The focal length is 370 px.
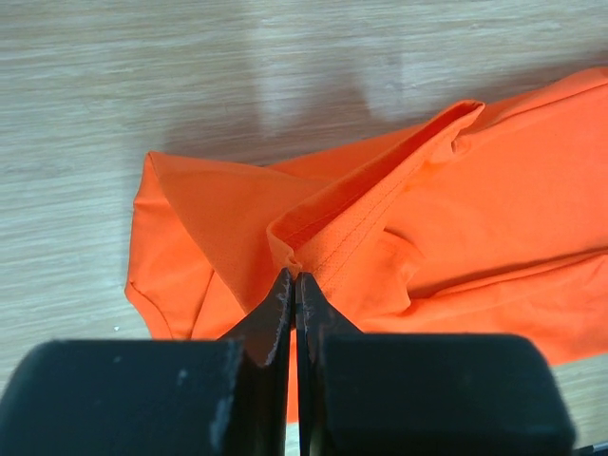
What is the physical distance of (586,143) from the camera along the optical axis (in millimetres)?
302

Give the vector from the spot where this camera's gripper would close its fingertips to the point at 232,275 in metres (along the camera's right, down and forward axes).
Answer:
(-0.031, 0.003, 0.029)

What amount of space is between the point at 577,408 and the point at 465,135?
39.2 cm

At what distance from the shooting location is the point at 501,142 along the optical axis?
0.934 feet

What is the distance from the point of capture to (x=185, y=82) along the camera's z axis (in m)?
0.23

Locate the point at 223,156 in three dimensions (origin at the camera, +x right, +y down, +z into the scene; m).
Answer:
(-0.055, -0.050, 0.254)

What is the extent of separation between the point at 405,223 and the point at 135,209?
19.8 cm

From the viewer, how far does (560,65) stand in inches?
10.74

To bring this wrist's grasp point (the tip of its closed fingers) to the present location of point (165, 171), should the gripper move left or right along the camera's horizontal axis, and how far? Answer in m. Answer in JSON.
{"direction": "left", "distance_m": 0.079}

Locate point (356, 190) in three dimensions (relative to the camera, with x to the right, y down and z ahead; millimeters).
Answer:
(29, -22, 206)

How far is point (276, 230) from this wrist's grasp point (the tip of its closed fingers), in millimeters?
38

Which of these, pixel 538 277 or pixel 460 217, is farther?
pixel 538 277

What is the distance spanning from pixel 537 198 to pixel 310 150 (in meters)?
0.20

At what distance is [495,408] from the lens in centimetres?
3.0

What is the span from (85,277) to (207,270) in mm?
88

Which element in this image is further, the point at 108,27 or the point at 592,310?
the point at 592,310

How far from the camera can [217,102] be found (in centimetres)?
24.0

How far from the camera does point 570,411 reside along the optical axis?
44.2cm

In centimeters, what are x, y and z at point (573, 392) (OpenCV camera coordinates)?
(31.2, 18.9, 42.9)

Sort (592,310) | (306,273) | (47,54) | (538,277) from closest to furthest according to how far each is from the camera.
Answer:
1. (306,273)
2. (47,54)
3. (538,277)
4. (592,310)

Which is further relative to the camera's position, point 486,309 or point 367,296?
point 486,309

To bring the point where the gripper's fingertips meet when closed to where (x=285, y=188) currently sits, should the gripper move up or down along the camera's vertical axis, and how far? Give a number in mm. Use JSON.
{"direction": "up", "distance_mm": 43}

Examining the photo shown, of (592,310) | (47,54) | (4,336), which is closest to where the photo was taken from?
(47,54)

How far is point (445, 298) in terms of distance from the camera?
1.050ft

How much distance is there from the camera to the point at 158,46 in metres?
0.22

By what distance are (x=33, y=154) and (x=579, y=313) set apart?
0.49 meters

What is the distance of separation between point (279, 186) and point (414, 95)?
120mm
